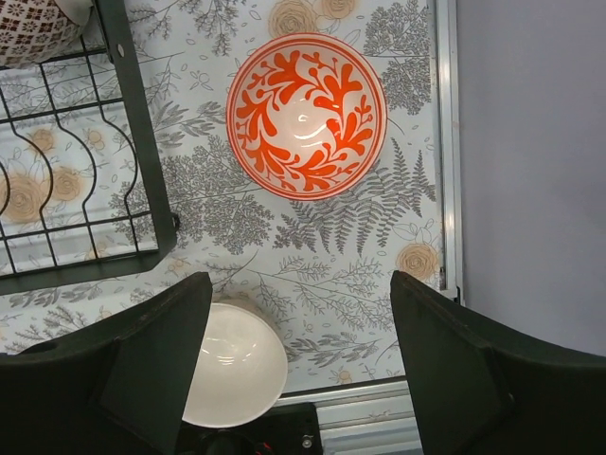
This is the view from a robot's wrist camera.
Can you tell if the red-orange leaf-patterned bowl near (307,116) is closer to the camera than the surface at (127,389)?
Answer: no
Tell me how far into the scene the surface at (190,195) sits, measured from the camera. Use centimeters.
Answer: From where the picture was taken, the surface at (190,195) is about 33.1 cm away.
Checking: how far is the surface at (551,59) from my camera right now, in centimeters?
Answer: The depth of the surface at (551,59) is 23.1 cm.
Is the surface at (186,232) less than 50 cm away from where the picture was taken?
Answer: yes
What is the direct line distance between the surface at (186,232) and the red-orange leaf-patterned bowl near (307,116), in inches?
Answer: The surface at (186,232) and the red-orange leaf-patterned bowl near (307,116) sit about 5.9 in from each other.
